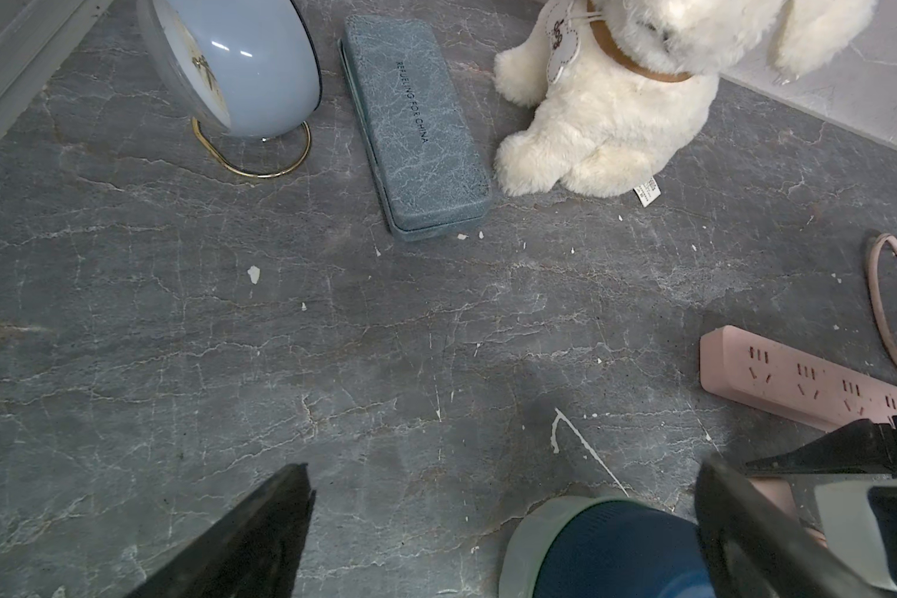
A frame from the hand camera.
### Which word, left or right, makes 'the pink power strip at (752, 370) is not to the ___ of the gripper' false from the camera's view?
Right

### Scanning the camera image from right to left, does the pink power strip at (752, 370) show up earlier than the gripper?
Yes

